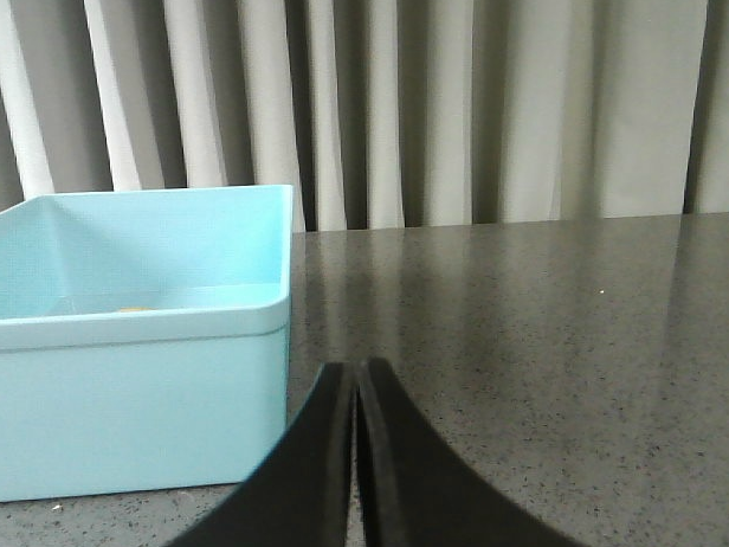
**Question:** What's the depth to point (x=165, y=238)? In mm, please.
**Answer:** ~556 mm

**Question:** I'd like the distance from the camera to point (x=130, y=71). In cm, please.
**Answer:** ~68.6 cm

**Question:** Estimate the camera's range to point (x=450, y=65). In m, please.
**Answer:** ~0.697 m

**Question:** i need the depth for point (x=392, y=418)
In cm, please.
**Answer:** ~9.0 cm

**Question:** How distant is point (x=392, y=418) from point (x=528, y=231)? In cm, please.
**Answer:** ~67.9 cm

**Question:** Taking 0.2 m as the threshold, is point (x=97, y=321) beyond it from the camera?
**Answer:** Yes

